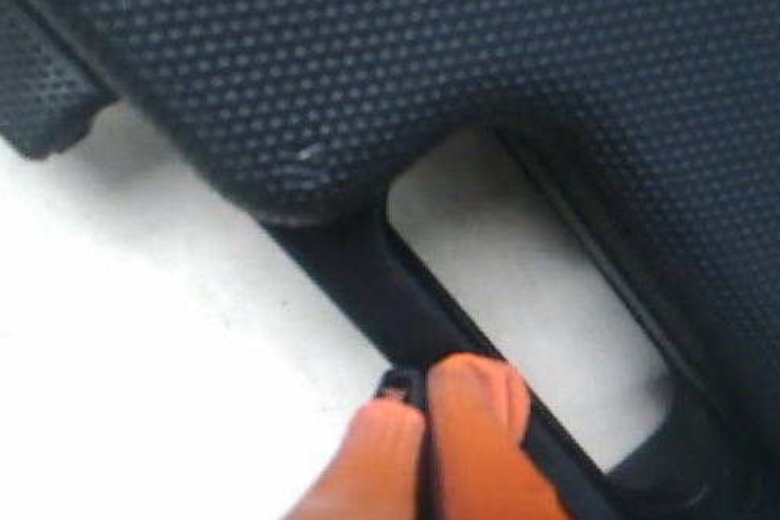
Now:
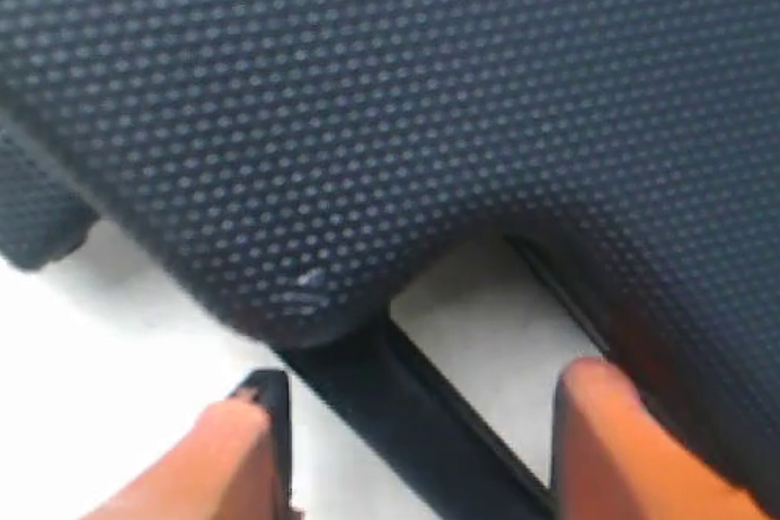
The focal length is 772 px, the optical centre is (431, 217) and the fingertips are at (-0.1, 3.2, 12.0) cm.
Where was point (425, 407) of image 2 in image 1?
[418, 303]
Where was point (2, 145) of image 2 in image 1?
[7, 29]
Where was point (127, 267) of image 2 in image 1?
[128, 166]
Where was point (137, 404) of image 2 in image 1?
[135, 303]
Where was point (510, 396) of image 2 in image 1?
[502, 312]
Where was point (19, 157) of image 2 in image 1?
[24, 42]
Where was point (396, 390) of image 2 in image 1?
[387, 279]
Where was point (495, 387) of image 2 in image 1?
[486, 301]
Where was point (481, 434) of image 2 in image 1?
[478, 339]
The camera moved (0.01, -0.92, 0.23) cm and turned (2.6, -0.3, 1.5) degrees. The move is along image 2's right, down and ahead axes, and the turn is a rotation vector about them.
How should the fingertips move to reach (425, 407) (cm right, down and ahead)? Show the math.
In image 1: (418, 303)
Lens distortion: small
Corrected for the turn = (418, 303) rotated by (-2.6, 0.3, -1.5) degrees = (425, 339)
Disparity in y = 339 - 407 = -68 px
Pixels from centre = 339 - 217 = 122 px
Depth = (focal length * move down - pixels from centre * move ahead) / disparity = (772 * (-0.92) - 122 * 0.23) / (-68) = (-710.24 - 28.06) / (-68) = -738.3 / (-68) = 10.9 cm
Right of the camera = (x - centre x) * depth / focal length = (425 - 431) * 10.9 / 772 = -0.1 cm
Down from the camera = (y - centre y) * depth / focal length = (407 - 217) * 10.9 / 772 = 2.7 cm
From the fingertips = (right, down, depth) - fingertips = (-0.1, 2.7, 10.9) - (-0.1, 3.2, 12.0) = (0.0, -0.5, -1.1) cm
Between the fingers? yes
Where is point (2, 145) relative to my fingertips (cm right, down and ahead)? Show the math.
In image 1: (7, 29)
Lens distortion: small
Corrected for the turn = (7, 29) rotated by (-2.6, 0.3, -1.5) degrees = (12, 77)
Disparity in y = 77 - 145 = -68 px
Pixels from centre = 77 - 217 = -140 px
Depth = (focal length * move down - pixels from centre * move ahead) / disparity = (772 * (-0.92) - (-140) * 0.23) / (-68) = (-710.24 - (-32.2)) / (-68) = -678.04 / (-68) = 10.0 cm
Right of the camera = (x - centre x) * depth / focal length = (2 - 431) * 10.0 / 772 = -5.6 cm
Down from the camera = (y - centre y) * depth / focal length = (145 - 217) * 10.0 / 772 = -0.9 cm
From the fingertips = (right, down, depth) - fingertips = (-5.6, -0.9, 10.0) - (-0.1, 3.2, 12.0) = (-5.5, -4.1, -2.0) cm
Between the fingers? no
